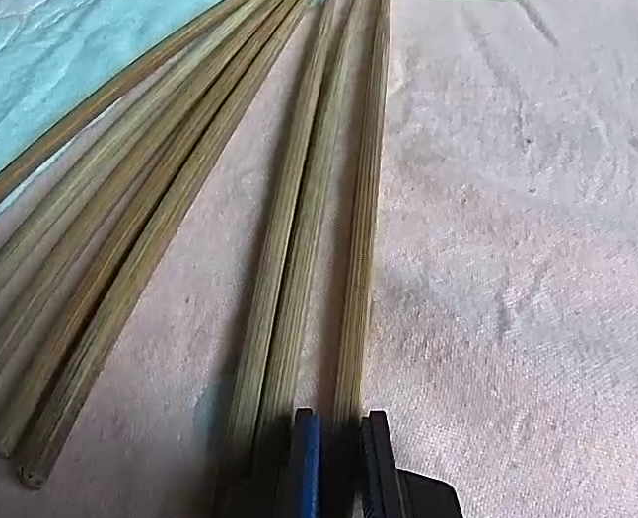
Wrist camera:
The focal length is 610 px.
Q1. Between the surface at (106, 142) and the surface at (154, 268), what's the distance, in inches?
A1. 2.4 inches.

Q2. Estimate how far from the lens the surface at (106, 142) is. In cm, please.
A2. 19.4 centimeters.

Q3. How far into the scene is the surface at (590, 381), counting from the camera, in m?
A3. 0.129 meters.

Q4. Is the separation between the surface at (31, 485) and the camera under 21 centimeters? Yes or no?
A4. Yes.

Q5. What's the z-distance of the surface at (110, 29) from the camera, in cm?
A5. 24.9 centimeters.

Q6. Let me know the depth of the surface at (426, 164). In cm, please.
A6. 17.7 centimeters.

